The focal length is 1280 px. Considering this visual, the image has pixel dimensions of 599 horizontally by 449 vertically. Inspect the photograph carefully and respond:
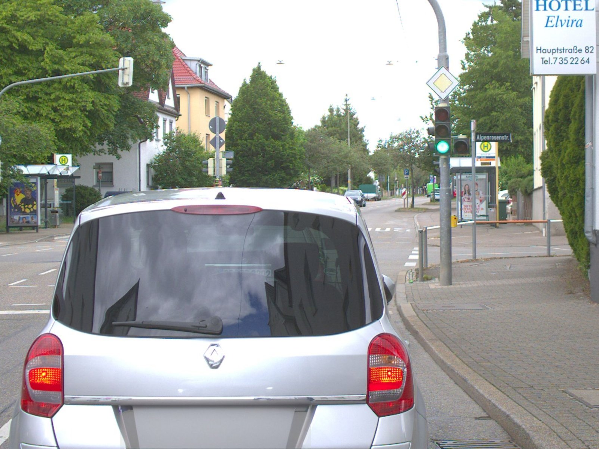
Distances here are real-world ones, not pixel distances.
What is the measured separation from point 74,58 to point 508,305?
48.6 meters

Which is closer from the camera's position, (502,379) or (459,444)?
(459,444)

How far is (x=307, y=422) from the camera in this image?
4.77 meters

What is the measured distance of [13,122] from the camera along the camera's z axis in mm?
49331

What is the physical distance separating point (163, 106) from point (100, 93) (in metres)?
13.0

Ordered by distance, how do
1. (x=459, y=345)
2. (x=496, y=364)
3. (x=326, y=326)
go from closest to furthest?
(x=326, y=326) → (x=496, y=364) → (x=459, y=345)

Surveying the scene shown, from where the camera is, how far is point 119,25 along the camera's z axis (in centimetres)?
6841

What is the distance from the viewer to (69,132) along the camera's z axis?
6296cm

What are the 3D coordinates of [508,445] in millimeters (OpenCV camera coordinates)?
(1332, 1401, 8200)

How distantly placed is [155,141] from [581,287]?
62268 mm

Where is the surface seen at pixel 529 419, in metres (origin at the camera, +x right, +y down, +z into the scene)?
(1.51, 1.27, 8.43)

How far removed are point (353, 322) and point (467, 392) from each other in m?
5.55

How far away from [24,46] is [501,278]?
46573 millimetres

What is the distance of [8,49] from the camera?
6134 cm

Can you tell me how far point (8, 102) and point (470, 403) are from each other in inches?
1804

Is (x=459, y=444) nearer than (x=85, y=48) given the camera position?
Yes

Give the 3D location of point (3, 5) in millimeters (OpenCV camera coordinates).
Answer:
(-14472, -10663, 62615)

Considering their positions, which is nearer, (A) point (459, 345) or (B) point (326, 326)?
(B) point (326, 326)

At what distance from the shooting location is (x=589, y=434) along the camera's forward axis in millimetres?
7920

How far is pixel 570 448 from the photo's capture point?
7.61m

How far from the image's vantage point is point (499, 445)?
26.9 ft

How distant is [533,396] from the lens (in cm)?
935

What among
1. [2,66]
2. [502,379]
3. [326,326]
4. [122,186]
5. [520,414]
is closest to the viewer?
[326,326]
